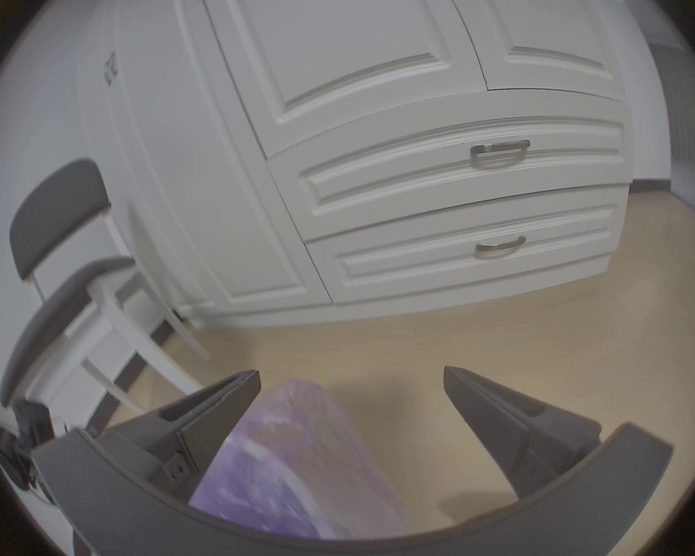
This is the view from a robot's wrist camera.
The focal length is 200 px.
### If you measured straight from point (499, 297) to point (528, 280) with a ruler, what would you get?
About 84mm.

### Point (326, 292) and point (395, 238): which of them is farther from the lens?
Point (326, 292) is further.

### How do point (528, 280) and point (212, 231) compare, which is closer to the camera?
Closer: point (528, 280)

